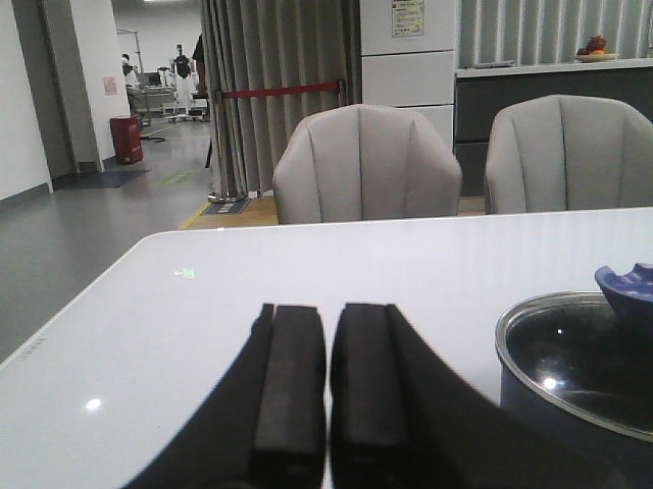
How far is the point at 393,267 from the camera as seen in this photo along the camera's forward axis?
2.283 ft

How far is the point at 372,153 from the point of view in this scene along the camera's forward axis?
134.2 cm

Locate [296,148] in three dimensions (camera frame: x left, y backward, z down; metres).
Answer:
(0.079, -1.287, -0.190)

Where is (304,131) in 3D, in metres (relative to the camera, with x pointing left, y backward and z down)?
(0.060, -1.318, -0.238)

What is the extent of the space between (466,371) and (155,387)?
0.28m

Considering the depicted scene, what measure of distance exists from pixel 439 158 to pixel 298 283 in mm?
711

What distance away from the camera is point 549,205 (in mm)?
1300

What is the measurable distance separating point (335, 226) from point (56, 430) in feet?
1.80

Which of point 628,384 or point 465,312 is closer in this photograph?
point 628,384

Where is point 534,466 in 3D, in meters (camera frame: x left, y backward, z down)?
(-0.025, -0.060, 0.029)

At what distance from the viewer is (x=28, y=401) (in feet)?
1.46

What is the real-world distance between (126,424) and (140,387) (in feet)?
0.16

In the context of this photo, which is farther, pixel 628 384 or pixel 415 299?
pixel 415 299

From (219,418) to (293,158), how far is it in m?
1.22

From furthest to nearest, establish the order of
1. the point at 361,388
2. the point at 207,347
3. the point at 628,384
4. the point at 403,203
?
the point at 403,203
the point at 207,347
the point at 628,384
the point at 361,388

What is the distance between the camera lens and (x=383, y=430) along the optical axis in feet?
0.25

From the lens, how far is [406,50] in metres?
2.94

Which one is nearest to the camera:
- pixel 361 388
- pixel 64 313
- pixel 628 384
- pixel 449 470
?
pixel 449 470

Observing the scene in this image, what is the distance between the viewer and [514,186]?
1.24m

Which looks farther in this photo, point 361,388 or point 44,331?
point 44,331

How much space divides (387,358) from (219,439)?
36 millimetres

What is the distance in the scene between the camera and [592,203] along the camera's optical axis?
1.28 meters

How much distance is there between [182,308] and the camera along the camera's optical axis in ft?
1.96
